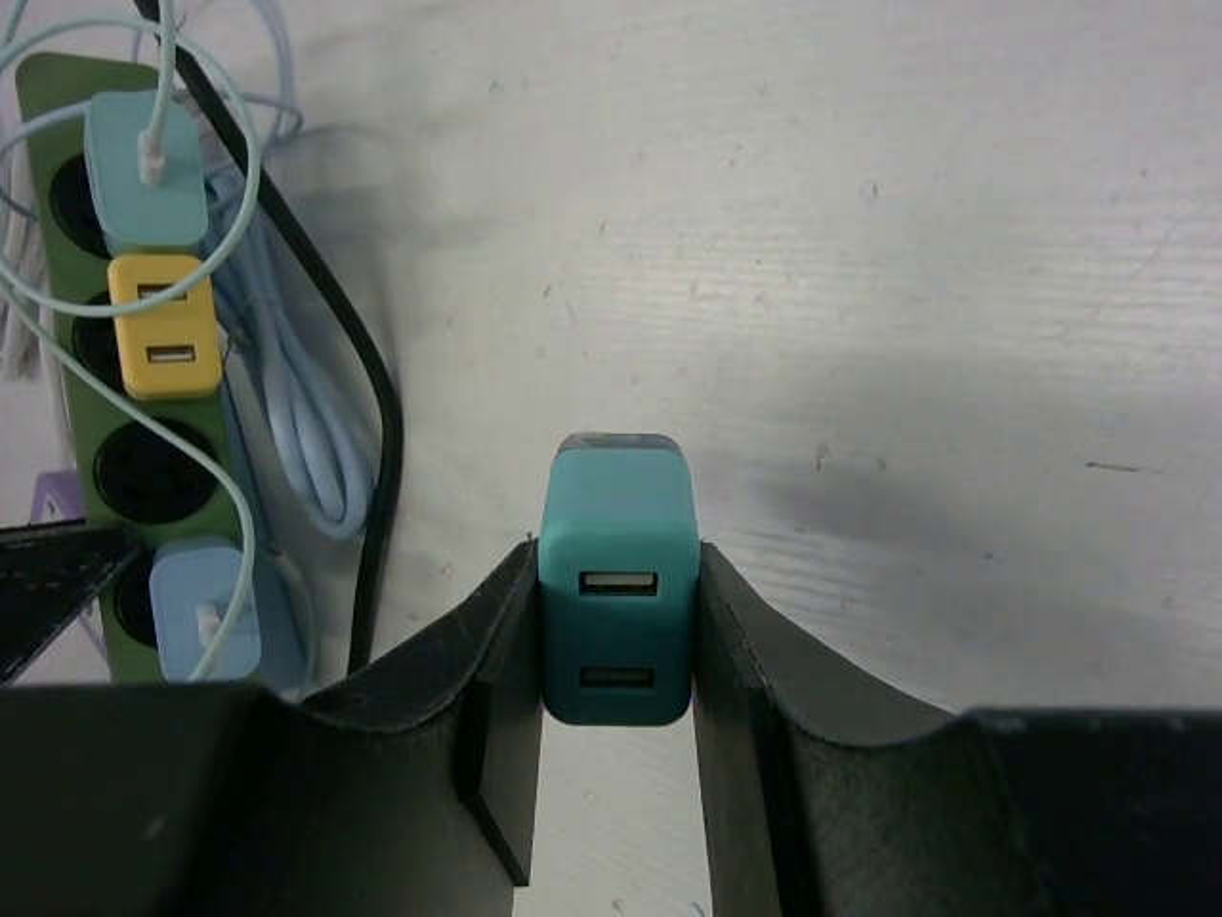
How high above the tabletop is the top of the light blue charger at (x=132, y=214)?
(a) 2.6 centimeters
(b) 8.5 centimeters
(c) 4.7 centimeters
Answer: (b) 8.5 centimeters
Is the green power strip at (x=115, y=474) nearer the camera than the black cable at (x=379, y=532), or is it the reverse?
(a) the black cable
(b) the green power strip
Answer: (b) the green power strip
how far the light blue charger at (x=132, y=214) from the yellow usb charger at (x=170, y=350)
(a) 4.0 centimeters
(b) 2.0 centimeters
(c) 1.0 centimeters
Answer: (a) 4.0 centimeters
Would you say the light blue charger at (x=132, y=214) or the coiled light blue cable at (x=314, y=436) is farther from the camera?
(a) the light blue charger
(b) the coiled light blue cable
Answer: (b) the coiled light blue cable
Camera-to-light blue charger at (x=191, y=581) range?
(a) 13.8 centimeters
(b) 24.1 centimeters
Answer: (b) 24.1 centimeters
